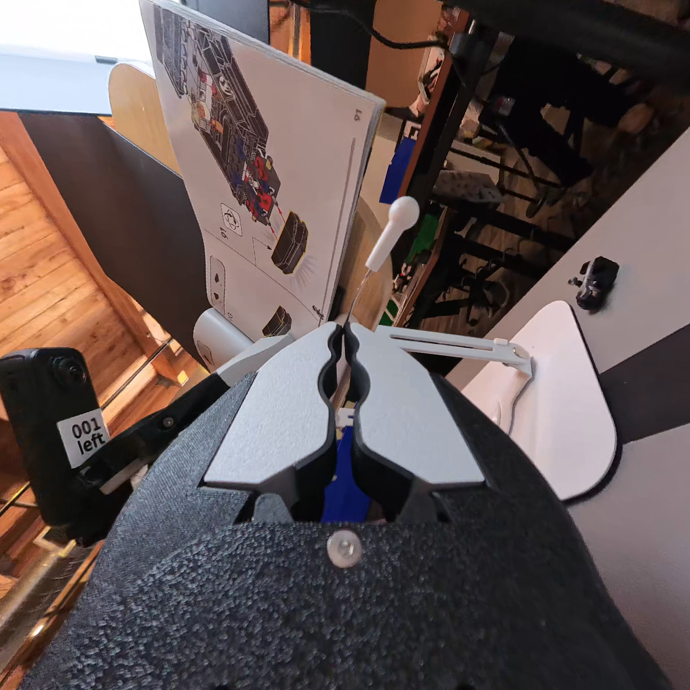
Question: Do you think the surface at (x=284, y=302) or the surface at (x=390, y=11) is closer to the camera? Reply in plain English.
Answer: For the surface at (x=284, y=302) versus the surface at (x=390, y=11), closer to the camera is the surface at (x=284, y=302).

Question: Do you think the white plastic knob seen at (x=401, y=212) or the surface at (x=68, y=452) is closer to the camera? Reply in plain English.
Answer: For the white plastic knob seen at (x=401, y=212) versus the surface at (x=68, y=452), closer to the camera is the white plastic knob seen at (x=401, y=212).

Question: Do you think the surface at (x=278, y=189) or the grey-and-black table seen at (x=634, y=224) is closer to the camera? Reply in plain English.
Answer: For the surface at (x=278, y=189) versus the grey-and-black table seen at (x=634, y=224), closer to the camera is the surface at (x=278, y=189).

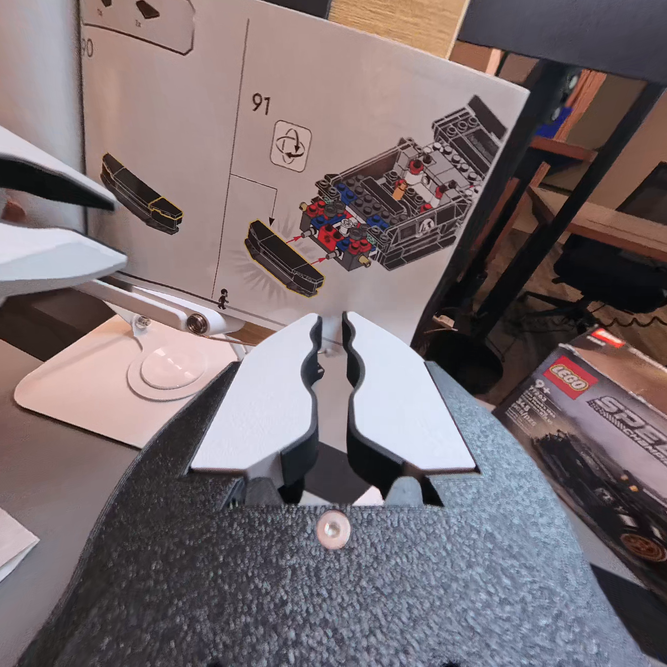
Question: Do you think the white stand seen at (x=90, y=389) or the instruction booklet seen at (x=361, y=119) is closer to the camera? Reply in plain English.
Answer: For the white stand seen at (x=90, y=389) versus the instruction booklet seen at (x=361, y=119), closer to the camera is the instruction booklet.

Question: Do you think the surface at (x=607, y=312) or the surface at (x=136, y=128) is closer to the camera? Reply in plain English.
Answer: For the surface at (x=607, y=312) versus the surface at (x=136, y=128), closer to the camera is the surface at (x=136, y=128).

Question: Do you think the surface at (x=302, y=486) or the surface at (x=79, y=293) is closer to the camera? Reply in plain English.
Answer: For the surface at (x=302, y=486) versus the surface at (x=79, y=293), closer to the camera is the surface at (x=302, y=486).

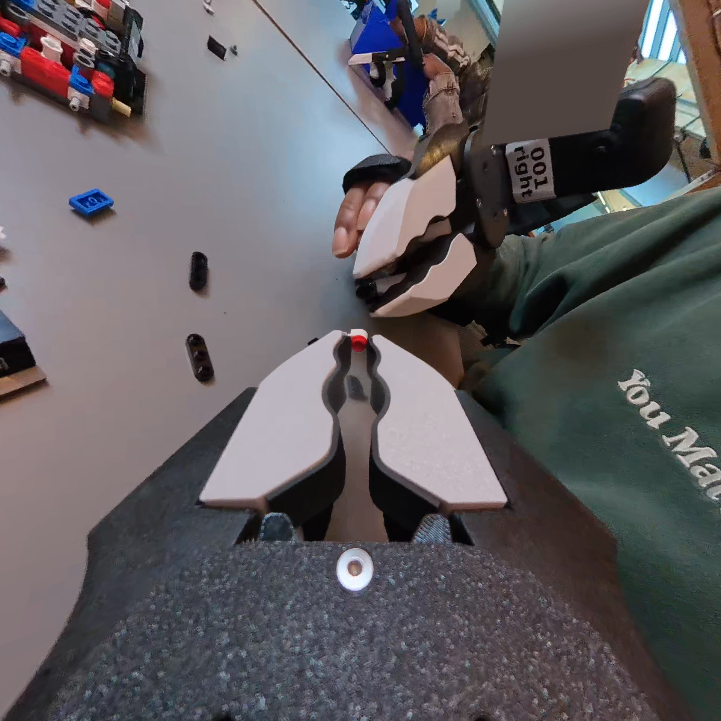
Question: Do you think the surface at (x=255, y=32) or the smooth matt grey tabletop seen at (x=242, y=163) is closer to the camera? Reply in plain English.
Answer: For the surface at (x=255, y=32) versus the smooth matt grey tabletop seen at (x=242, y=163), closer to the camera is the smooth matt grey tabletop seen at (x=242, y=163).

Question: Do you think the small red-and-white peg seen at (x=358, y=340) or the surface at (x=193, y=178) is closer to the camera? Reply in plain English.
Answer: For the small red-and-white peg seen at (x=358, y=340) versus the surface at (x=193, y=178), closer to the camera is the small red-and-white peg seen at (x=358, y=340).

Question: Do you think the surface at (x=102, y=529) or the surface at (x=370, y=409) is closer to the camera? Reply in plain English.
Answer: For the surface at (x=102, y=529) versus the surface at (x=370, y=409), closer to the camera is the surface at (x=102, y=529).

